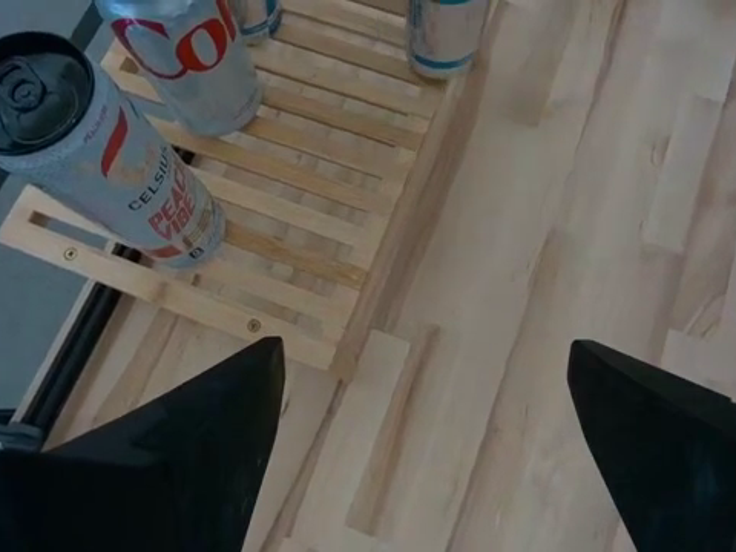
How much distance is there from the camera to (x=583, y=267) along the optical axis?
49.3 centimetres

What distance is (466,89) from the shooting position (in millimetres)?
553

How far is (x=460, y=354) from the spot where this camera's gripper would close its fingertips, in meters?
0.381

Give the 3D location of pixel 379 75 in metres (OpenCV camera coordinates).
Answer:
(0.009, -0.149, 0.370)

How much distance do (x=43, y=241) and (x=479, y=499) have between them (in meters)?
0.405

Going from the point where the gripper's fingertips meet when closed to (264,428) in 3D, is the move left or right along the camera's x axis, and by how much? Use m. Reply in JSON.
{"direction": "left", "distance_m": 0.035}

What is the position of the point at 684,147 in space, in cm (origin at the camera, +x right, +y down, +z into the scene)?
(34.5, -13.9, 52.0)

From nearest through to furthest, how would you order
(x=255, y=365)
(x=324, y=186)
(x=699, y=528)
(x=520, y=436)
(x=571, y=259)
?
(x=699, y=528) → (x=255, y=365) → (x=324, y=186) → (x=520, y=436) → (x=571, y=259)

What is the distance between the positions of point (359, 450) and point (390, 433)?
0.032 metres

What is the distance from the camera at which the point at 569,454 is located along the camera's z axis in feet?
1.473

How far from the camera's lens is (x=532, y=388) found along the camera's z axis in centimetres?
46.6

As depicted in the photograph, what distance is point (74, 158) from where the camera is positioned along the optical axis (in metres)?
0.201

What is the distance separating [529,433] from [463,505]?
0.294 feet

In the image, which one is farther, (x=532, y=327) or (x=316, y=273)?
(x=532, y=327)

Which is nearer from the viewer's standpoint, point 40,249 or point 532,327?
point 40,249

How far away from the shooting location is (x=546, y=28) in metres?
0.568

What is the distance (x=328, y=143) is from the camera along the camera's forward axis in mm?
357

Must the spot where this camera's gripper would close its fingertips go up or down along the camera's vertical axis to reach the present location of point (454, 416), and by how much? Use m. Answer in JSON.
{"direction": "down", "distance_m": 0.112}

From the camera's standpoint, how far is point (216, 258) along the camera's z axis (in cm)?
33.6

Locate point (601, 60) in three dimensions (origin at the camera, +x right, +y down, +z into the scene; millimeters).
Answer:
(268, -247, 554)

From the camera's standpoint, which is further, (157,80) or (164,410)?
(157,80)

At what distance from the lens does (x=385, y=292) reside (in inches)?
19.62

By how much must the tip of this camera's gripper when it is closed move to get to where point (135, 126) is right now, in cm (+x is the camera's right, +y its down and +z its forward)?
(-11.7, -8.5, 11.2)

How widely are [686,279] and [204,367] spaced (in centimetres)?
48.7

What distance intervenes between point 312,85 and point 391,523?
37.7 cm

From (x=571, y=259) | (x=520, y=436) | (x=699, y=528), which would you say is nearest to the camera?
(x=699, y=528)

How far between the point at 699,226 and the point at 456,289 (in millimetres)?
266
